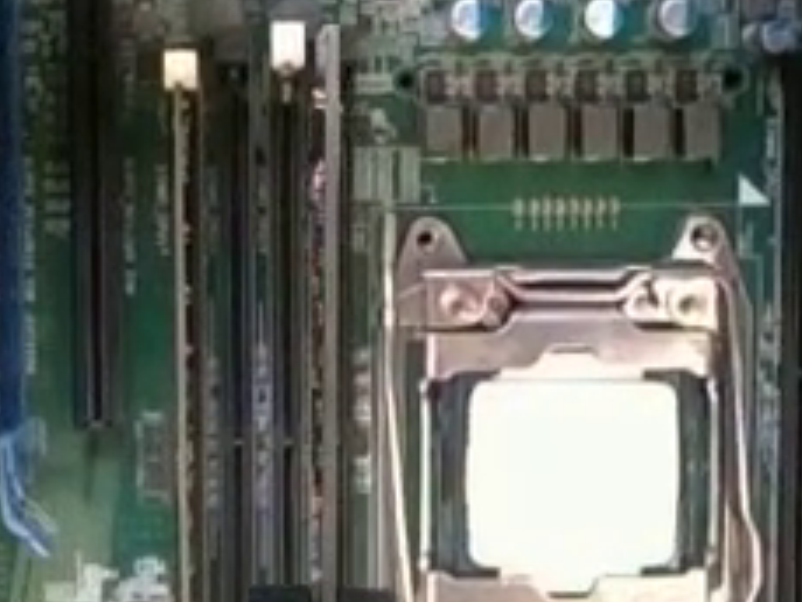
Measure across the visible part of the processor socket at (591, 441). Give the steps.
Real size ≈ 7.3 cm
Endpoints: (390, 445), (747, 438)
Size in pixels = sqrt((747 - 390)^2 + (445 - 438)^2) = 357 px
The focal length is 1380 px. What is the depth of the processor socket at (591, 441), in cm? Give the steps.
Depth = focal length * real size / size in pixels = 1380 * 7.3 / 357 = 28.2 cm
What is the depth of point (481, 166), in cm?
28.0
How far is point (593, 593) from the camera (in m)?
0.280
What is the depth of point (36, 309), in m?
0.284
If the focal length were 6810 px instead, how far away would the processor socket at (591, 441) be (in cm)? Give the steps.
Depth = focal length * real size / size in pixels = 6810 * 7.3 / 357 = 139.3 cm
